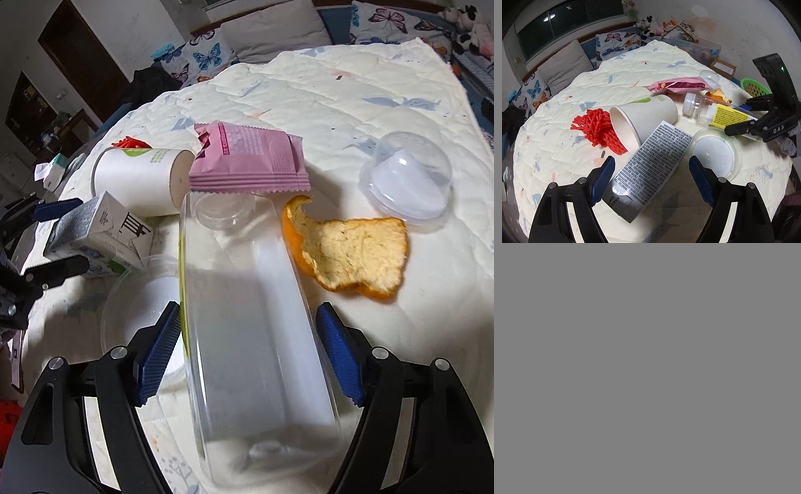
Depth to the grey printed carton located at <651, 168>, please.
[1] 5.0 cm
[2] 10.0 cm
[2]
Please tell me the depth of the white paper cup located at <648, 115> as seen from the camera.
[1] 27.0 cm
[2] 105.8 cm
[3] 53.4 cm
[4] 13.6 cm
[4]
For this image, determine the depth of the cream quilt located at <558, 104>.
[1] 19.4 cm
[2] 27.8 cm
[2]
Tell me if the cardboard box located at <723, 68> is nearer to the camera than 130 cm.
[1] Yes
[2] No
[1]
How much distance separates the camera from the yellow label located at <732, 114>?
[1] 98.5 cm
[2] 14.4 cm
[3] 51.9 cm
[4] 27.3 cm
[2]
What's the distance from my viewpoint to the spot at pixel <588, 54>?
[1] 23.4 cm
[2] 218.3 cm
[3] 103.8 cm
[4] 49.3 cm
[3]
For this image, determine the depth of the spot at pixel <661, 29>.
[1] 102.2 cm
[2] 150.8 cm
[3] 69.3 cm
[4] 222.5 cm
[1]
